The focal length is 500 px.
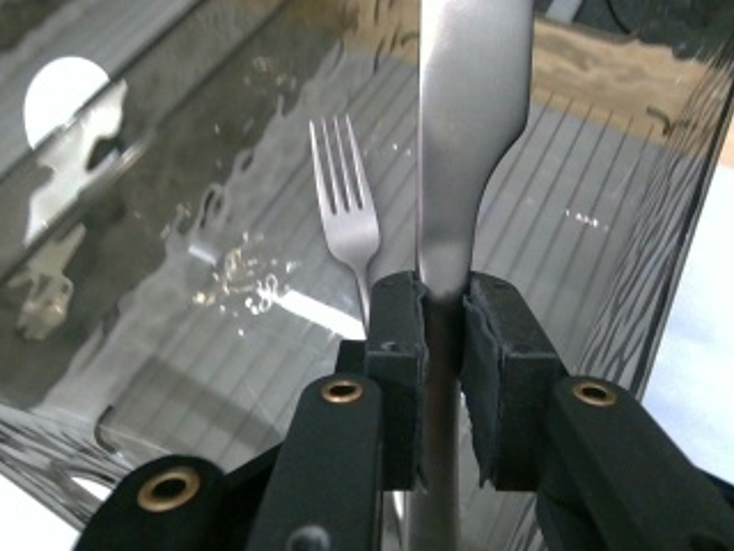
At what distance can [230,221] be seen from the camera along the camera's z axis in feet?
0.680

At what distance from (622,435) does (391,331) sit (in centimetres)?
3.7

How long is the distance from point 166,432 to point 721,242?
23.6 cm

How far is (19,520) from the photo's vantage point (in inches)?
6.81

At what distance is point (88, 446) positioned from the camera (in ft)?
0.565

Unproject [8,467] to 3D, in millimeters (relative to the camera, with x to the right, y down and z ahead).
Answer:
(-77, 41, 110)

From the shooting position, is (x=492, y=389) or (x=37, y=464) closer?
(x=492, y=389)

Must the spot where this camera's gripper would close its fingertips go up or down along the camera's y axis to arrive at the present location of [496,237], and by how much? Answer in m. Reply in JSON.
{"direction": "up", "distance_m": 0.025}

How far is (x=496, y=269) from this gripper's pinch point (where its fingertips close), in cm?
10.5

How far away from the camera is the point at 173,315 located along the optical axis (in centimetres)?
20.2

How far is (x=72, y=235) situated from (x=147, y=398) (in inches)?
2.81

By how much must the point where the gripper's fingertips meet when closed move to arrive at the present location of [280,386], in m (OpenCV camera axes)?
(-0.046, 0.034, 0.079)

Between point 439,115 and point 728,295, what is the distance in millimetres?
173

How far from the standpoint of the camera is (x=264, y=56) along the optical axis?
0.606 ft

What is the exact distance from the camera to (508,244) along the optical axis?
0.213 meters

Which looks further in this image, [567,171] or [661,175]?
[567,171]

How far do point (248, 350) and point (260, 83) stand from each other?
0.334ft

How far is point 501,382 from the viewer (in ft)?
0.245

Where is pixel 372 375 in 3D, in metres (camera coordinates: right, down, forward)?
(0.001, 0.015, 0.076)

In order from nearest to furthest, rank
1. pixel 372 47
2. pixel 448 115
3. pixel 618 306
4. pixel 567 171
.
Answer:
pixel 448 115 → pixel 618 306 → pixel 567 171 → pixel 372 47

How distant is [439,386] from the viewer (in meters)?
0.099

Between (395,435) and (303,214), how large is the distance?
160 mm

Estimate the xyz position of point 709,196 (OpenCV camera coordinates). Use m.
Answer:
(0.152, -0.035, 0.213)

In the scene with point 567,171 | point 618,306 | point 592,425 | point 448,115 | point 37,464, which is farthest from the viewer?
point 567,171

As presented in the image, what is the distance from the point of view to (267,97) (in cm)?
19.5

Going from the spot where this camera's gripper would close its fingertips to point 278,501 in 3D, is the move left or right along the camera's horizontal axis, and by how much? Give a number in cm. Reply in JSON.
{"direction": "left", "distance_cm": 2.3}

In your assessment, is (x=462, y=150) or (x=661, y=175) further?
(x=661, y=175)
